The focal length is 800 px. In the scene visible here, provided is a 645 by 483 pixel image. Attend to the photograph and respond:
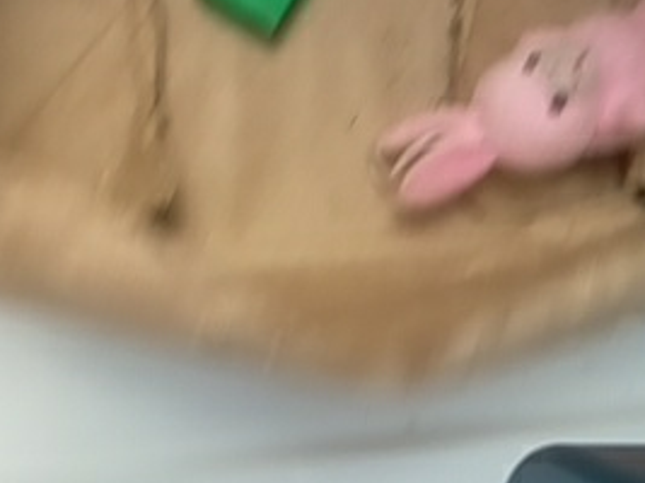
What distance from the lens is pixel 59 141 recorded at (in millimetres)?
249

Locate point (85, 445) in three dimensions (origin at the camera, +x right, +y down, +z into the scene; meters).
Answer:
(-0.075, 0.066, 0.249)

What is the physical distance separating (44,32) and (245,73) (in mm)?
67

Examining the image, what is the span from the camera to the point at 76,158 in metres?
0.250

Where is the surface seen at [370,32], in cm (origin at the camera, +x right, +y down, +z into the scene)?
(1.7, -7.0, 27.3)

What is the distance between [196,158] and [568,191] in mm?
122

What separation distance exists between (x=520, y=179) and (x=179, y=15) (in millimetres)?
123

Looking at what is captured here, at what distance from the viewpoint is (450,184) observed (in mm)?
257

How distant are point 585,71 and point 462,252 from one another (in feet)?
0.224

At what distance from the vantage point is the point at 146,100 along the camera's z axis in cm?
25.3

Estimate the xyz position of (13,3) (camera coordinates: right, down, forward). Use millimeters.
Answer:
(-99, -78, 246)

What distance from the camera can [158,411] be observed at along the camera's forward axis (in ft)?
0.829

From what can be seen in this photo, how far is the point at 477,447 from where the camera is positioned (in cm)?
26.7

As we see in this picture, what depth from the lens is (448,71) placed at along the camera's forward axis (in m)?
0.277

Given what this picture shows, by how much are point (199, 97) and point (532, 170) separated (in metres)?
0.107

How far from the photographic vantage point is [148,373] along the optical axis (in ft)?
0.829

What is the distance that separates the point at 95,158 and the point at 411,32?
114mm

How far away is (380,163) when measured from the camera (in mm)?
268
